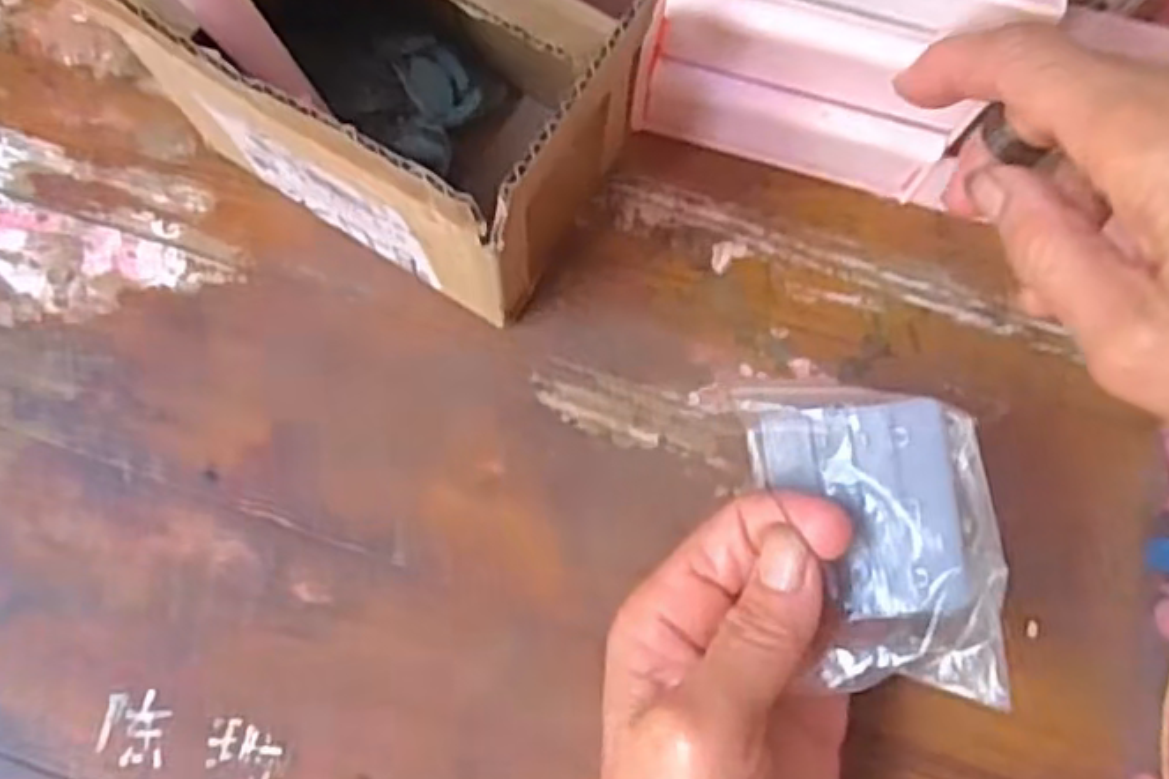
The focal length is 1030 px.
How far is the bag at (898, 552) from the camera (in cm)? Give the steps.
Edge pixels: (752, 392), (1007, 708)
Real size ≈ 10.9 cm
Size in the image = √((1007 - 752)² + (708 - 392)²) = 406 px
Depth = focal length × real size / size in the image = 1030 × 10.9 / 406 = 27.7 cm
